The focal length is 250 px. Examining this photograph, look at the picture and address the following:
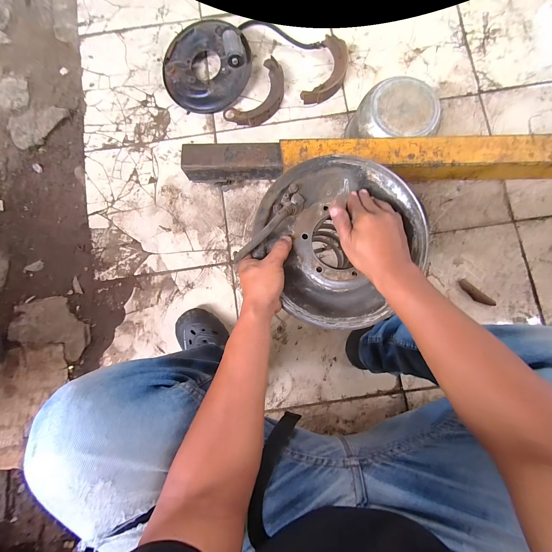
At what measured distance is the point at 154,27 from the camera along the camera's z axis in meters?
0.78

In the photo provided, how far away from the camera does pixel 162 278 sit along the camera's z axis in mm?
711

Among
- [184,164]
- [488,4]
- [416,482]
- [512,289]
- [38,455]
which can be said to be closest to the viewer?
[38,455]

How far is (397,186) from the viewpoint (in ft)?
1.30

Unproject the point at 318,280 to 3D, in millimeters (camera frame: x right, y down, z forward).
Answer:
(67, 8, 398)

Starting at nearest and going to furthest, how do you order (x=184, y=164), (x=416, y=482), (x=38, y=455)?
1. (x=38, y=455)
2. (x=416, y=482)
3. (x=184, y=164)

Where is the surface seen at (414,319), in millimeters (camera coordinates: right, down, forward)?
(160, 50, 291)

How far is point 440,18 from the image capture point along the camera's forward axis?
0.76 m

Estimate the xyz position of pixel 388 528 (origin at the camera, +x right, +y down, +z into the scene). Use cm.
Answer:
(11.0, 24.6, 24.5)

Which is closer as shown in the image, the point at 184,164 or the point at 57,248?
the point at 184,164

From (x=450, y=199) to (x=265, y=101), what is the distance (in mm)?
600

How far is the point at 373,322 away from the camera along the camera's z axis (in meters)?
0.38

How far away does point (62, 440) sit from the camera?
218 millimetres

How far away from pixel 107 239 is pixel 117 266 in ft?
0.28

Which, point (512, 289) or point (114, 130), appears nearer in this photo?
point (512, 289)

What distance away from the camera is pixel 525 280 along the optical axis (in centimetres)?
68.5

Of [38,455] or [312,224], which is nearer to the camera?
[38,455]

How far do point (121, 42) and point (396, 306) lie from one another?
110.1 cm

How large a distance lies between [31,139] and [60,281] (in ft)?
1.40

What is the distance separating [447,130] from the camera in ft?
2.42

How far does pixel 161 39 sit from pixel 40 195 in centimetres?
60.3

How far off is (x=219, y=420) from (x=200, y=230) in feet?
1.84

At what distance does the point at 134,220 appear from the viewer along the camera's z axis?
731 mm
